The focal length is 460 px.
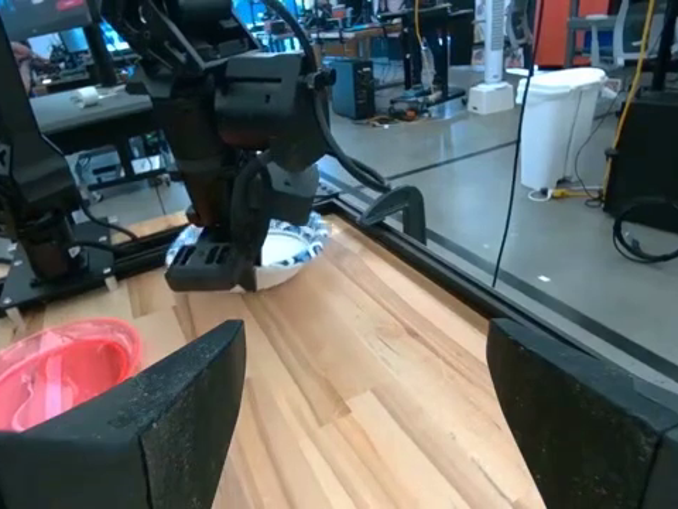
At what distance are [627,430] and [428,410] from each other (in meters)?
0.28

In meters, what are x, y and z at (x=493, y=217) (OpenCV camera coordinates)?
(0.818, -0.198, 2.447)

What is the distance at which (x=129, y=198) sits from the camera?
10.282 ft

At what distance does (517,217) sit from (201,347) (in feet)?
8.31

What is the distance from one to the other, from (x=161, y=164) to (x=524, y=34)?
349.0 cm

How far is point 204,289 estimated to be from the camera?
356 mm

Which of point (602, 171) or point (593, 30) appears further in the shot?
point (593, 30)

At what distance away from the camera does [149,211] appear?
9.380ft

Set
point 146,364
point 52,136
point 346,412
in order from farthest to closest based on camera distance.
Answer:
point 52,136
point 146,364
point 346,412

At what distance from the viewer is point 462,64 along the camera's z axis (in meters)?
4.98

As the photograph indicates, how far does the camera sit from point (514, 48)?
4465mm

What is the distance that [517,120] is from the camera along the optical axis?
3953mm

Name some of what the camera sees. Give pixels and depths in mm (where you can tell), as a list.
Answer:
- translucent red plate (47,371): 416 mm
- blue-and-white plate (291,248)

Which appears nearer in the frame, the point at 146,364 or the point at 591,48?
the point at 146,364

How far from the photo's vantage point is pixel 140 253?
0.58 metres

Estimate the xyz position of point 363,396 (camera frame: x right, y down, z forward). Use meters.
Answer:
(0.019, 0.109, 0.352)

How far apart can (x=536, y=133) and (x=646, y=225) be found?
752 mm

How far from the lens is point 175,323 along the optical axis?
0.47 metres
